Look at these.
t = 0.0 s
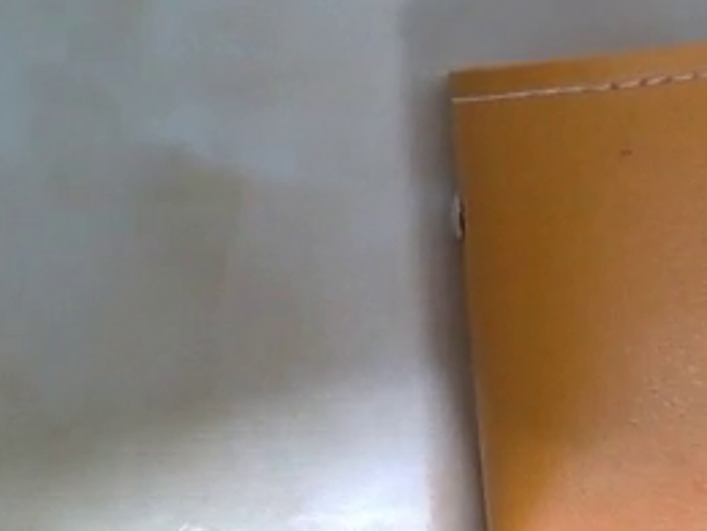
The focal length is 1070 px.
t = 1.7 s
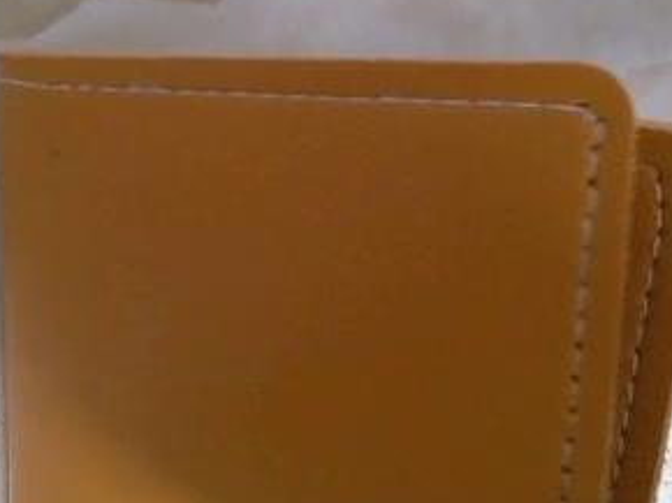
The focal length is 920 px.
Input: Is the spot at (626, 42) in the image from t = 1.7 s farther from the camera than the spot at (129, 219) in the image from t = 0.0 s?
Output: Yes.
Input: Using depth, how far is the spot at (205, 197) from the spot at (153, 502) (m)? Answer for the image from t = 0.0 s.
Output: 0.033 meters.
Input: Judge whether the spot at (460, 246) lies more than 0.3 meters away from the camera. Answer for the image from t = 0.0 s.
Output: No.
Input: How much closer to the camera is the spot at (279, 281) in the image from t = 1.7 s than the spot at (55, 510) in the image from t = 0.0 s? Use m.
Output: 0.022 meters.
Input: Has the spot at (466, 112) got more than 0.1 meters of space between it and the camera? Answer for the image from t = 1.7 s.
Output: No.
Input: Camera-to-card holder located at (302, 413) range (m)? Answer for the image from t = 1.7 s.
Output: 0.093 meters.
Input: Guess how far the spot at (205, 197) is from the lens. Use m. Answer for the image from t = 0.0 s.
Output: 0.116 meters.
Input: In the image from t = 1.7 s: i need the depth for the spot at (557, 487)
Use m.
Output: 0.086 meters.
